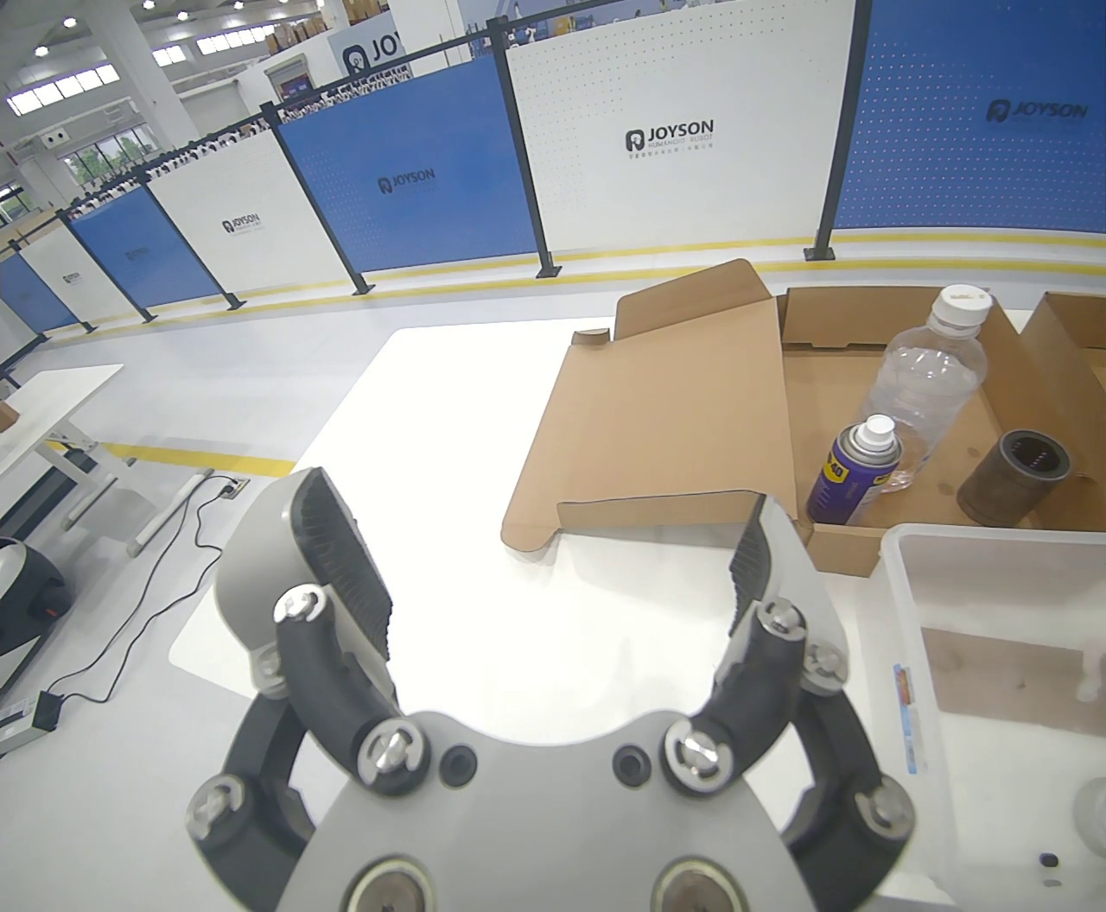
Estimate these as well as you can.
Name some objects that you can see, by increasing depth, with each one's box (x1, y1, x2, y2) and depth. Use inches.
clear plastic bottle: [858, 285, 992, 492], 10.6 in
blue spray can: [807, 415, 902, 524], 11.3 in
white table: [169, 318, 810, 826], 13.8 in
cardboard box: [501, 260, 1071, 576], 16.8 in
white partition panel: [508, 0, 853, 250], 69.9 in
blue partition panel: [281, 58, 536, 272], 90.0 in
white partition panel: [149, 131, 348, 293], 109.3 in
blue partition panel: [73, 187, 219, 307], 129.7 in

